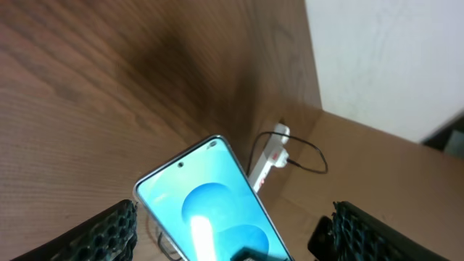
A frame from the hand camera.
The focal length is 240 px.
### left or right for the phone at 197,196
The lateral correction needed for the phone at 197,196 is to the left.

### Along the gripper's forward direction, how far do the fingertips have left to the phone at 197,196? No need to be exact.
Projected onto the approach axis, the distance from the fingertips to the phone at 197,196 comes to 6 cm.

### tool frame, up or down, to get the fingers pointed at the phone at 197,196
For pointing at the phone at 197,196, the required vertical shift in gripper coordinates is down.

